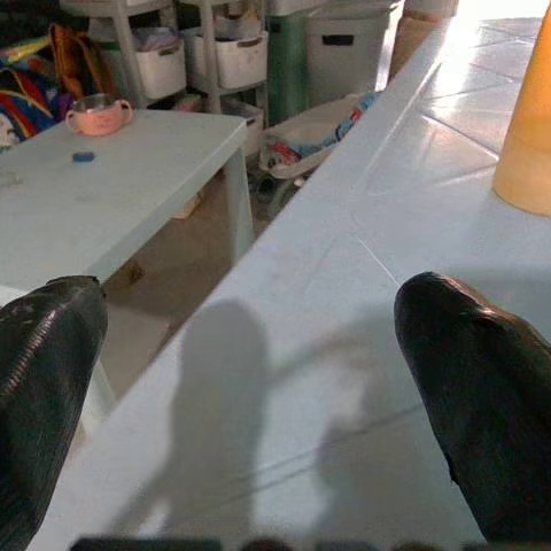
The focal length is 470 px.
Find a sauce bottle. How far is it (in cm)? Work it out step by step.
Position in the image: (548, 115)
Edge pixels: (539, 30), (539, 214)
Size in the image = 214 - 30 = 184 px
True size: about 7.8 cm
Distance = focal length * true size / size in the image = 470 * 7.8 / 184 = 19.9 cm
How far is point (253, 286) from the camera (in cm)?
18.9
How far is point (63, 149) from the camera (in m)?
1.053
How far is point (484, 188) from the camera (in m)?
0.242
